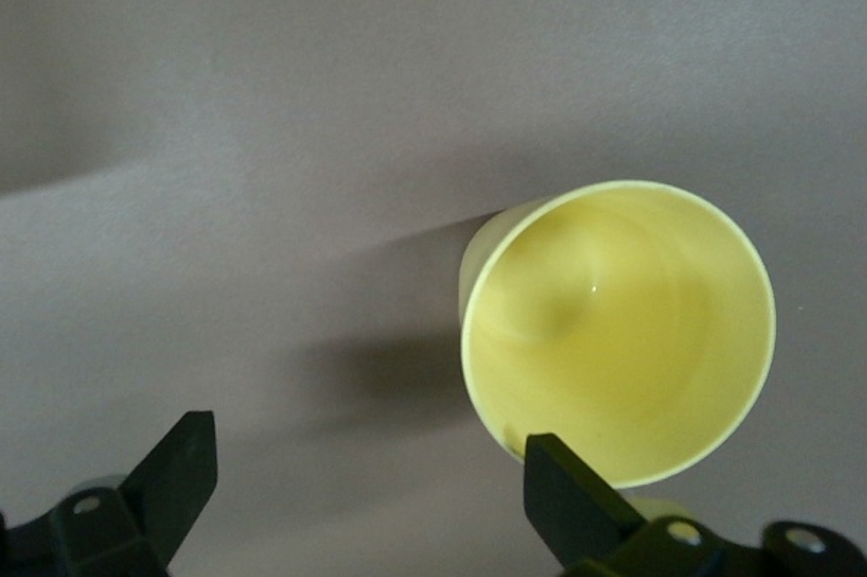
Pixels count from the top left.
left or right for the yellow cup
Right.
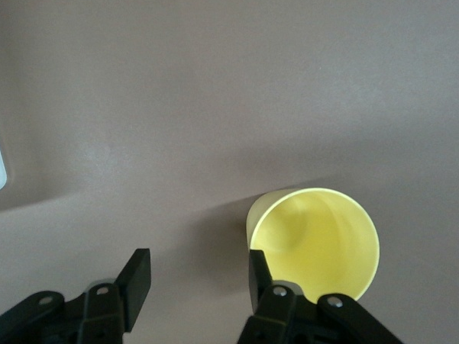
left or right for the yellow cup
Right.
